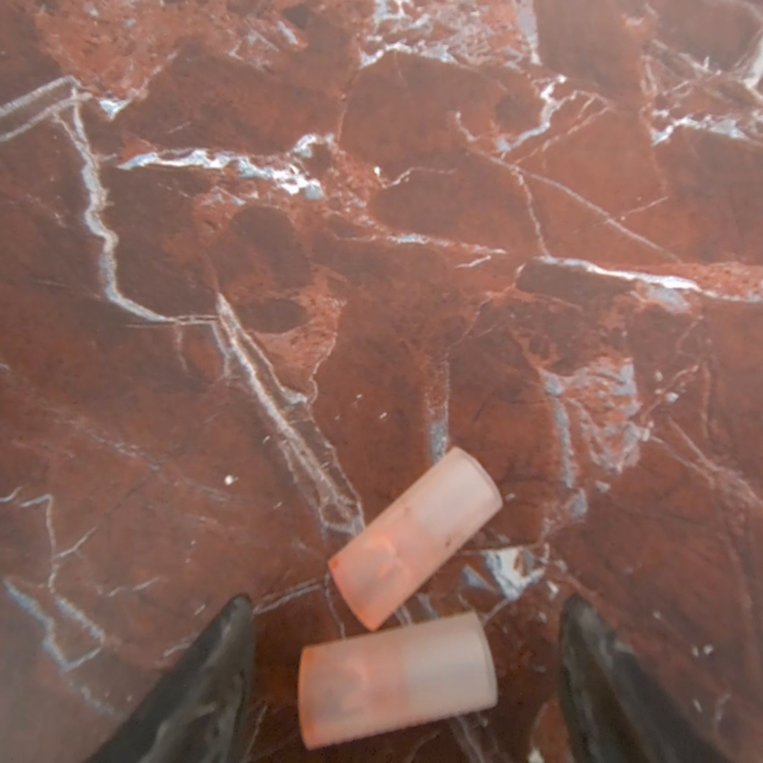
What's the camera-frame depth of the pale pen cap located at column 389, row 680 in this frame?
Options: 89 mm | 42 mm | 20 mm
89 mm
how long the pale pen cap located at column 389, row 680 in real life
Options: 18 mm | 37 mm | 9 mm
37 mm
